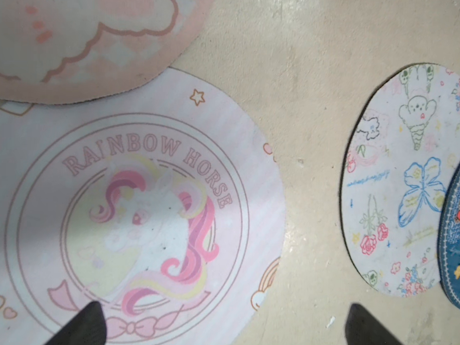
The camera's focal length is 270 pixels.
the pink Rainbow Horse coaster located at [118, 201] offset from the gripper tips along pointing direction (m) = 0.058
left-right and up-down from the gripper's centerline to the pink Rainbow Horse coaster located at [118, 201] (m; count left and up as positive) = [0.063, 0.008]
